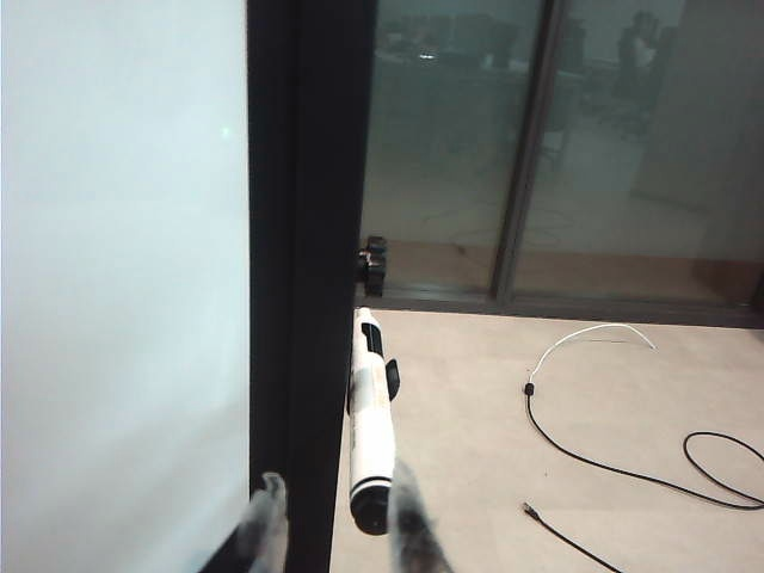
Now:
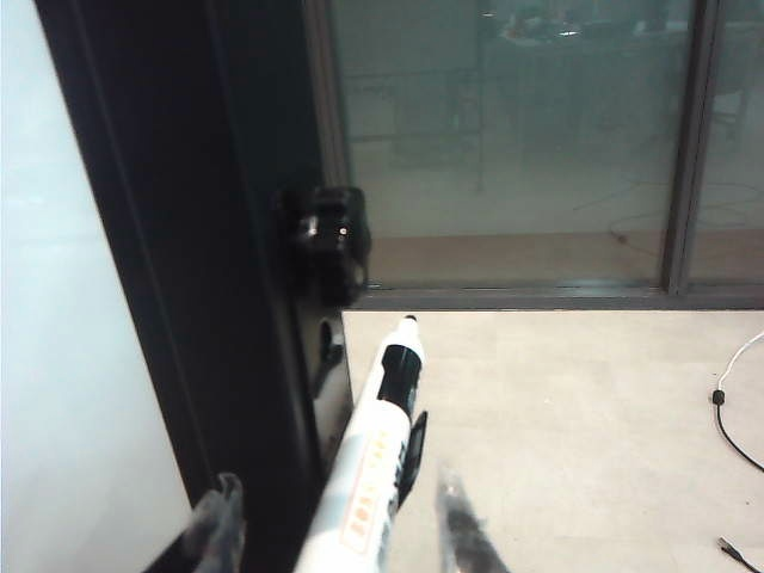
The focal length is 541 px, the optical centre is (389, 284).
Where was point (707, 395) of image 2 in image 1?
[520, 387]
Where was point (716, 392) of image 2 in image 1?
[528, 384]
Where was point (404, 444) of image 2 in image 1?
[385, 375]
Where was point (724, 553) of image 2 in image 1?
[526, 514]
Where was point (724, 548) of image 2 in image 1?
[526, 510]
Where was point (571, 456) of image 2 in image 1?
[410, 438]
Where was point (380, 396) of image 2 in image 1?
[370, 350]
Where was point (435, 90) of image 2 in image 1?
hidden
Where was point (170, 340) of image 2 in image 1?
[289, 308]
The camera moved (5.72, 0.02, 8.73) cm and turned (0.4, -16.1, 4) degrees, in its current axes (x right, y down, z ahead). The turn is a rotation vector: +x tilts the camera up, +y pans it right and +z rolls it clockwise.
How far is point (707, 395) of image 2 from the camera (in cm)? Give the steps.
Same point in image 1: (520, 387)
Lens distortion: small
Corrected for the turn = (520, 387) rotated by (-0.4, 16.1, -4) degrees = (706, 387)
Parallax in y = 387 − 395 = -8 px, too small to triangulate
Depth ≈ 137.6 cm
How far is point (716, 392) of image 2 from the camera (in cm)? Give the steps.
Same point in image 1: (528, 384)
Lens distortion: small
Corrected for the turn = (528, 384) rotated by (-0.4, 16.1, -4) degrees = (716, 384)
Parallax in y = 384 − 392 = -8 px, too small to triangulate
Depth ≈ 136.5 cm
